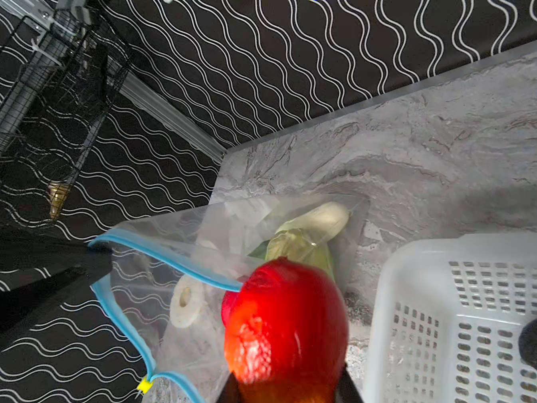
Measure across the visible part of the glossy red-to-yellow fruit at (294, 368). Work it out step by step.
Real size ≈ 3.5 cm
Edge pixels: (230, 368), (342, 368)
Size in pixels = 342 - 230 = 112 px
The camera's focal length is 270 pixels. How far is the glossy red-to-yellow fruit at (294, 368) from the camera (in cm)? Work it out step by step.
Depth = focal length × real size / size in pixels = 270 × 3.5 / 112 = 8.4 cm
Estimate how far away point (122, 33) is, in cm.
52.8
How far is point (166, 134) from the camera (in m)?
0.706
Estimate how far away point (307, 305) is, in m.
0.081
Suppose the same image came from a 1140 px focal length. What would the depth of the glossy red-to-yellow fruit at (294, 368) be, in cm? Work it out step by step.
Depth = focal length × real size / size in pixels = 1140 × 3.5 / 112 = 35.6 cm
